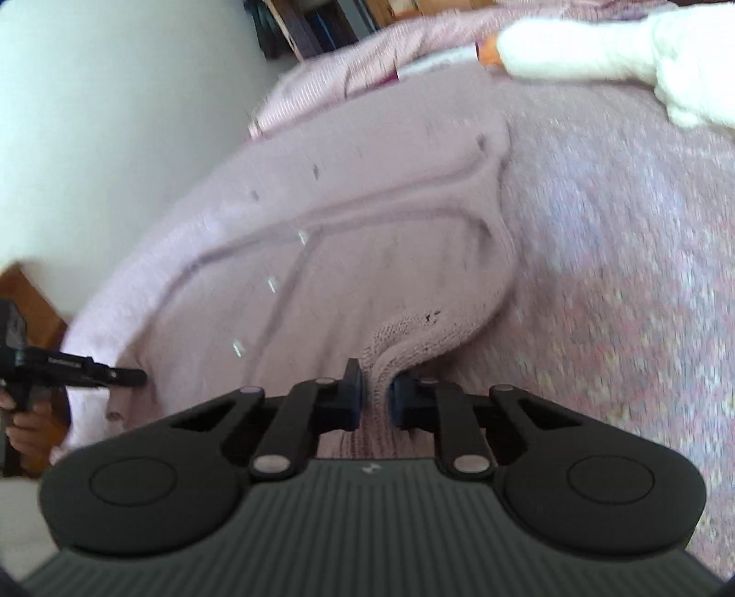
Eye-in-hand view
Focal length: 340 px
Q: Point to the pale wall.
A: <115, 101>
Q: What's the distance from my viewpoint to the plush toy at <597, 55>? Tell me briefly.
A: Depth: 13.2 in.
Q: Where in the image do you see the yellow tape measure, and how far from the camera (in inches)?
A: No yellow tape measure in view, so I can't say.
